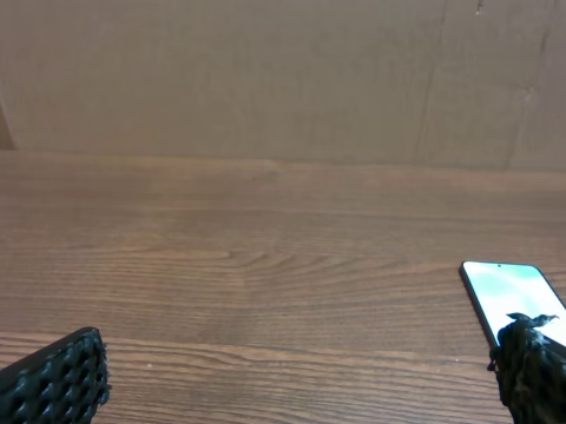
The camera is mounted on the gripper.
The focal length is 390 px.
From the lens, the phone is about 35.2 cm away.
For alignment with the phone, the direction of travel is right.
